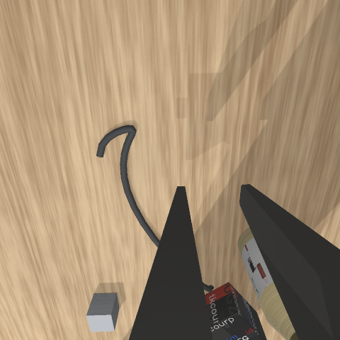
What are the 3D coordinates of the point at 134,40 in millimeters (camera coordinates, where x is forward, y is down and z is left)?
(167, -95, 26)

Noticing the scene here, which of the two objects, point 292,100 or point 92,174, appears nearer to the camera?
point 292,100

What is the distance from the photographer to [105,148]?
0.652 ft

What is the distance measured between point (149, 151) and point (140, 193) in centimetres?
4.2

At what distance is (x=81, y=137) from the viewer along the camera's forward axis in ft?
0.640

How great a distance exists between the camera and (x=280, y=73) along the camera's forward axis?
0.577 feet

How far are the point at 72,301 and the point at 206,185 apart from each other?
215 millimetres

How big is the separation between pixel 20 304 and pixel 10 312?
0.022 meters

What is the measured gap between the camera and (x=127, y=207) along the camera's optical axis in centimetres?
22.2

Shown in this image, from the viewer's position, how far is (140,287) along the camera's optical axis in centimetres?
26.3

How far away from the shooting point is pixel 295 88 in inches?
7.09

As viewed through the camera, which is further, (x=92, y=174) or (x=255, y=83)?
(x=92, y=174)

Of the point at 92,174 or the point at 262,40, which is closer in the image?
the point at 262,40

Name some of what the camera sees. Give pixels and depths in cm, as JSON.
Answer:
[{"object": "box", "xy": [232, 316], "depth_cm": 22.7}, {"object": "cube", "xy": [103, 312], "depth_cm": 24.4}]

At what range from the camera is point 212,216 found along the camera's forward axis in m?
0.226

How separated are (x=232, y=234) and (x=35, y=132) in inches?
8.17

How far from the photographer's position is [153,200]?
0.219 metres

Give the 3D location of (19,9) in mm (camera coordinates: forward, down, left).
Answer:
(160, -112, 105)
